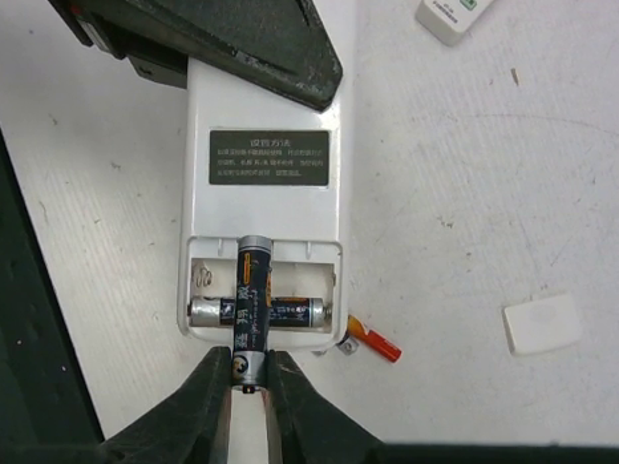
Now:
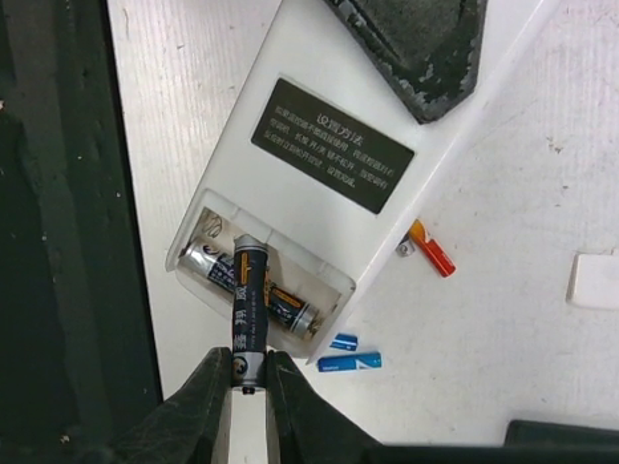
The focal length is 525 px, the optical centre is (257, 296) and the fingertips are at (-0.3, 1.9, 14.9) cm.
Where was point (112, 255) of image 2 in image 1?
[68, 431]
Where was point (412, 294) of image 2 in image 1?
[371, 388]
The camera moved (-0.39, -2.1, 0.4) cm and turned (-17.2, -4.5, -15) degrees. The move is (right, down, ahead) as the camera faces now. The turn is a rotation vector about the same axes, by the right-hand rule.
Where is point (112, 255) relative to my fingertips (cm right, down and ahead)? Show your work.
Match in image 1: (68, 431)
Lens distortion: small
Without the rotation = (68, 431) rotated by (17.2, 4.5, 15) degrees = (109, 225)
Shift in y = 225 - 255 = -30 px
Pixels from centre = 225 - 296 = -71 px
Depth = (focal length · move down - pixels from centre · move ahead) / shift = (525 · (-2.1) - (-71) · 0.4) / (-30) = (-1102.5 - (-28.4)) / (-30) = -1074.1 / (-30) = 35.8 cm
Right of the camera = (x - centre x) · depth / focal length = (112 - 257) · 35.8 / 525 = -9.9 cm
Down from the camera = (y - centre y) · depth / focal length = (255 - 296) · 35.8 / 525 = -2.8 cm
From the fingertips = (right, down, depth) - fingertips = (-9.9, -2.8, 35.8) - (-0.3, 1.9, 14.9) = (-9.6, -4.7, 20.9) cm
Between the fingers? no
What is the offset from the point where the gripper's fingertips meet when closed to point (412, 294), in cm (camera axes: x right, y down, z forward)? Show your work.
Match in image 1: (371, 388)
Lens distortion: small
Without the rotation = (371, 388) rotated by (17.2, 4.5, 15) degrees = (405, 263)
Shift in y = 263 - 294 = -31 px
Pixels from centre = 263 - 296 = -33 px
Depth = (focal length · move down - pixels from centre · move ahead) / shift = (525 · (-2.1) - (-33) · 0.4) / (-31) = (-1102.5 - (-13.2)) / (-31) = -1089.3 / (-31) = 35.1 cm
Right of the camera = (x - centre x) · depth / focal length = (412 - 257) · 35.1 / 525 = 10.4 cm
Down from the camera = (y - centre y) · depth / focal length = (294 - 296) · 35.1 / 525 = -0.1 cm
From the fingertips = (right, down, depth) - fingertips = (10.4, -0.1, 35.1) - (-0.3, 1.9, 14.9) = (10.7, -2.0, 20.2) cm
Between the fingers? no
